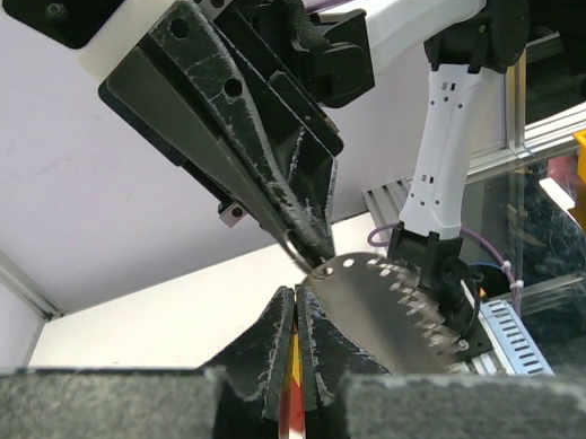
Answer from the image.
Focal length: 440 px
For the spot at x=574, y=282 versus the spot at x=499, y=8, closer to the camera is the spot at x=499, y=8.
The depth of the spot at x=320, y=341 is 3.7 inches.
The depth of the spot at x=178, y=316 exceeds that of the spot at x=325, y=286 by 24.2 inches.
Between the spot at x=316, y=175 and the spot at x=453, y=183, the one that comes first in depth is the spot at x=316, y=175.
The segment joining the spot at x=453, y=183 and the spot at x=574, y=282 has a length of 9.5 inches.
